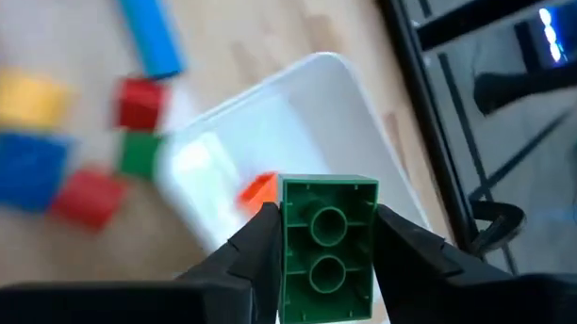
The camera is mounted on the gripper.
[INFO] the surface at [165, 41] distance from lens: 21.5 centimeters
[INFO] the surface at [144, 206] → the surface at [568, 156] length: 340.7 centimeters
[INFO] the surface at [152, 27] z distance from camera: 21.1 centimeters
